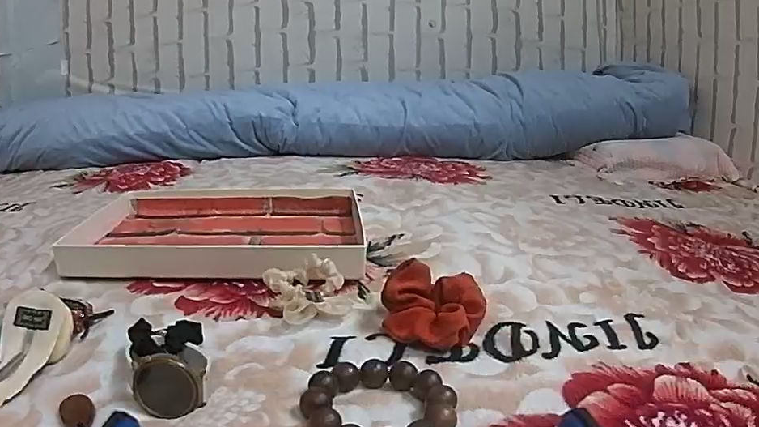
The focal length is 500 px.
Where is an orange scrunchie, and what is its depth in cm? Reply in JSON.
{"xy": [441, 316], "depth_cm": 35.6}
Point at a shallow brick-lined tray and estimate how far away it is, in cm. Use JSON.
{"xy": [198, 221], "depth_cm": 65.2}
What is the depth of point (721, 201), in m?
0.788
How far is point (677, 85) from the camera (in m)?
0.991
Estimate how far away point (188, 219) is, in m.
0.651
